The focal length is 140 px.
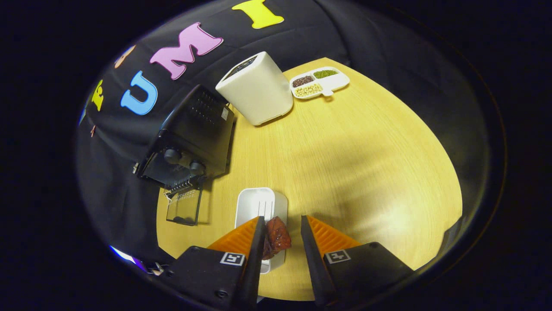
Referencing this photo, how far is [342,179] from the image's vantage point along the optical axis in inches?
7.79

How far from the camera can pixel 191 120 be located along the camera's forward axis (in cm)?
25.7

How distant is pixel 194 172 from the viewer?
27.6cm

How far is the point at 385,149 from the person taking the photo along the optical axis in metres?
0.178

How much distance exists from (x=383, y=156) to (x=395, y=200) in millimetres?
80

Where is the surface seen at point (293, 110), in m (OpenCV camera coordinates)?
(0.033, -0.142, 0.321)

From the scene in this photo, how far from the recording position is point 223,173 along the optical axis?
34.4cm

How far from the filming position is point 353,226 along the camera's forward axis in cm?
15.7

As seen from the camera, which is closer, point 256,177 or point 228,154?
point 256,177

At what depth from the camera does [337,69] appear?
0.987ft

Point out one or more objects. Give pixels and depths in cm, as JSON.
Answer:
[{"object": "toaster oven", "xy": [192, 138], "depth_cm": 24.8}, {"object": "table", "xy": [345, 172], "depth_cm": 19.9}, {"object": "tray", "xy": [258, 205], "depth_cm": 22.3}, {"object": "tall container", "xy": [256, 88], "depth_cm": 24.6}, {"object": "divided dish", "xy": [319, 82], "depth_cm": 30.2}]

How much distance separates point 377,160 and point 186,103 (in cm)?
40.7

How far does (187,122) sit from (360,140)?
0.339 m

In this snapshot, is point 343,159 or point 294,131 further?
point 294,131

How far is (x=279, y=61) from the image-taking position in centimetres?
52.2

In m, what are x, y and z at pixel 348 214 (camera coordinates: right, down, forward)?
(0.096, 0.086, 0.169)

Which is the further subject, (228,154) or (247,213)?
(228,154)

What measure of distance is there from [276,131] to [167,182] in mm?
446
